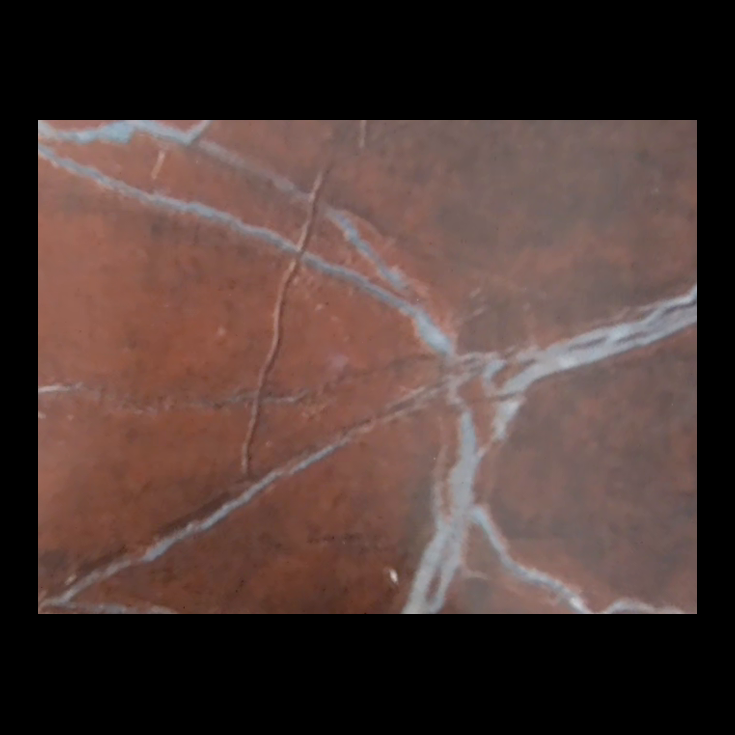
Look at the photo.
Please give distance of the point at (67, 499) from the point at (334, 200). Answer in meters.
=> 0.057
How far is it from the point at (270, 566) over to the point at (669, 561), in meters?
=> 0.066
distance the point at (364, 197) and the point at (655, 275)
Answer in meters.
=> 0.048
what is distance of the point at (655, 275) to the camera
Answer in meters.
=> 0.112
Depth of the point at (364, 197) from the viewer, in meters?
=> 0.098
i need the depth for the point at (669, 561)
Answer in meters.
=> 0.117
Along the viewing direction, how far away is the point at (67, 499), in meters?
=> 0.089
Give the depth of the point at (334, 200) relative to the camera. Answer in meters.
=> 0.097
